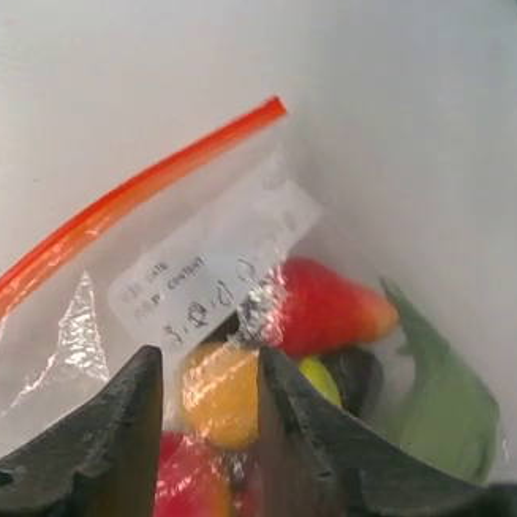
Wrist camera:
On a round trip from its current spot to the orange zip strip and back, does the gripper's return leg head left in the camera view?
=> No.
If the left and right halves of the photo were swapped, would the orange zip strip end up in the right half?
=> Yes.
